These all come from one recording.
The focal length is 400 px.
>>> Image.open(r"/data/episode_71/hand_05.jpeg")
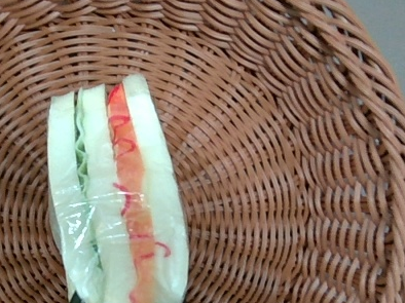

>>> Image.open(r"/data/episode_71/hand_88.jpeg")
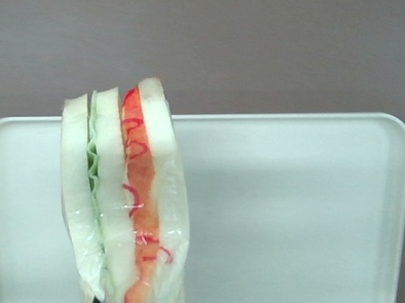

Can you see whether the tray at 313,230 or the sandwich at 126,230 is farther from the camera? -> tray
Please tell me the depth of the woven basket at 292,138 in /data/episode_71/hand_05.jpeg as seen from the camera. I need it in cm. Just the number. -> 22.5
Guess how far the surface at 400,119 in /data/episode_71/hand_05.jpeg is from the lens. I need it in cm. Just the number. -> 18.2
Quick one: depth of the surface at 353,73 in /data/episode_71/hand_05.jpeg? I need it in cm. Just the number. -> 17.8
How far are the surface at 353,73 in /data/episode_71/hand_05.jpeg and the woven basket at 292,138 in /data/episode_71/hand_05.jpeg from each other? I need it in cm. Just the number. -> 5.6
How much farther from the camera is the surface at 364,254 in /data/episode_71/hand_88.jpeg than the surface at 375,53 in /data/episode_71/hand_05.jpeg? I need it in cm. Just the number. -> 21.1
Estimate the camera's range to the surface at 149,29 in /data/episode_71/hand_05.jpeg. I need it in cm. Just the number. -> 21.0
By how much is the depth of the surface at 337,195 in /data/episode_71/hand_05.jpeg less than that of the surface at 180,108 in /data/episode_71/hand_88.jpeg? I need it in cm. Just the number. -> 13.6
